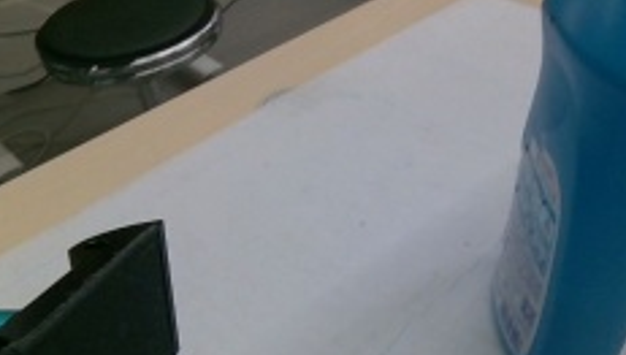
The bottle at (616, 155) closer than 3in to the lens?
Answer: no
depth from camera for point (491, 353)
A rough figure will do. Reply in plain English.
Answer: About 10in.
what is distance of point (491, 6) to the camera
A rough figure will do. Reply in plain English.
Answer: Point (491, 6) sits about 21in away.
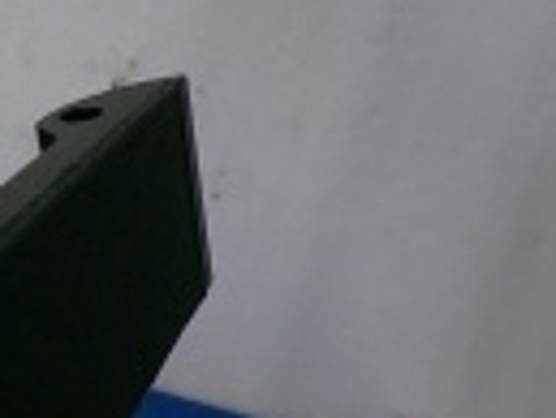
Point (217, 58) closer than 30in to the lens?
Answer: yes
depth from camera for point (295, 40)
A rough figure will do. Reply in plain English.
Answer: About 11in.
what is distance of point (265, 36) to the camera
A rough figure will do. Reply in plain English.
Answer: Point (265, 36) sits about 11in away.
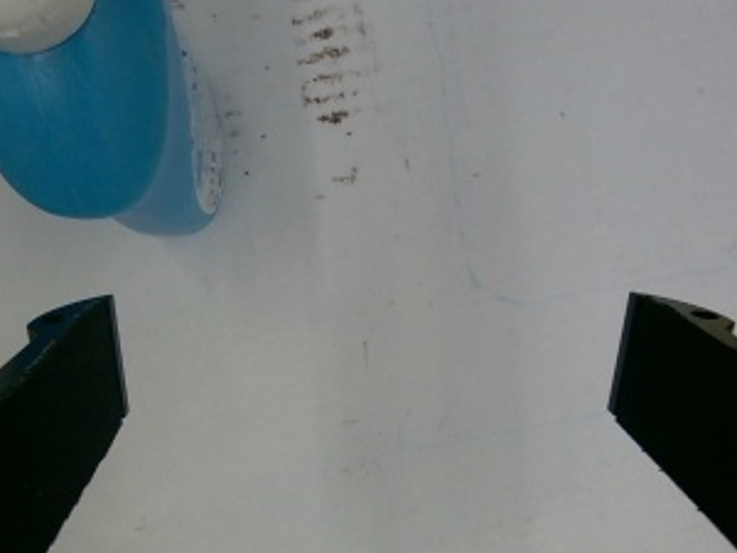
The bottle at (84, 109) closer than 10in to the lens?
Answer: yes
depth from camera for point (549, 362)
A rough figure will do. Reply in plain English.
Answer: About 12in.
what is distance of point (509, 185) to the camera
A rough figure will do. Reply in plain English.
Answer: Point (509, 185) sits about 12in away.
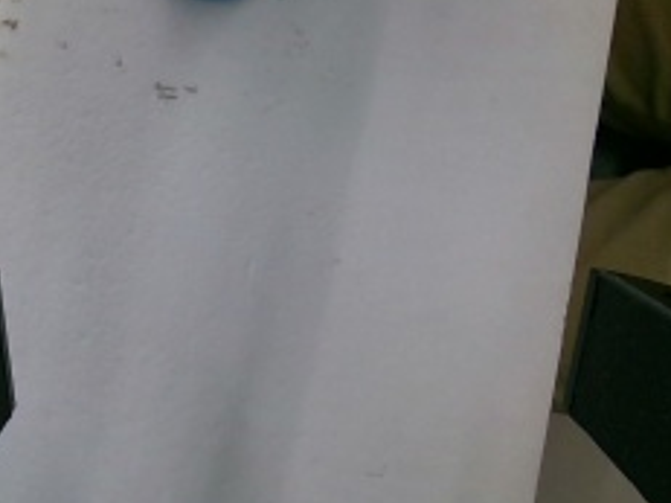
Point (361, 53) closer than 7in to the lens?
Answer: no
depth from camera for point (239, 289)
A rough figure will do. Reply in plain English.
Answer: About 9in.
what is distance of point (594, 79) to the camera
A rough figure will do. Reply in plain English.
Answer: Point (594, 79) sits about 10in away.
